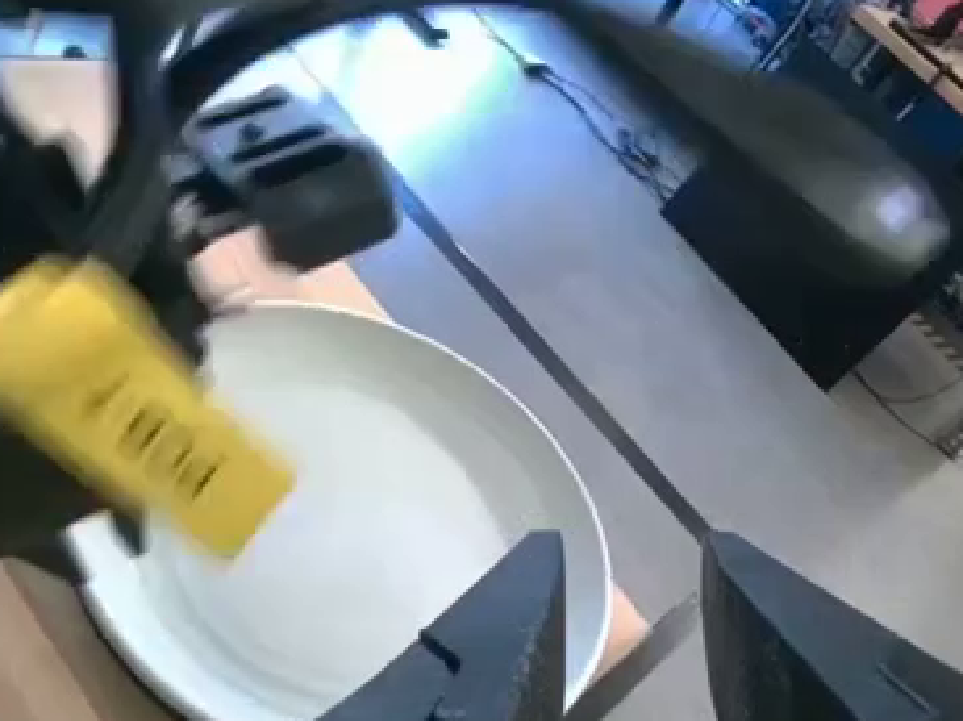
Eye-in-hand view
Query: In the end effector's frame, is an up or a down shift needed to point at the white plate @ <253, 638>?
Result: down
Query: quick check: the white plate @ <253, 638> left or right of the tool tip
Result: left
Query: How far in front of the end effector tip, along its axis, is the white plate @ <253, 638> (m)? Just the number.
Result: 0.147
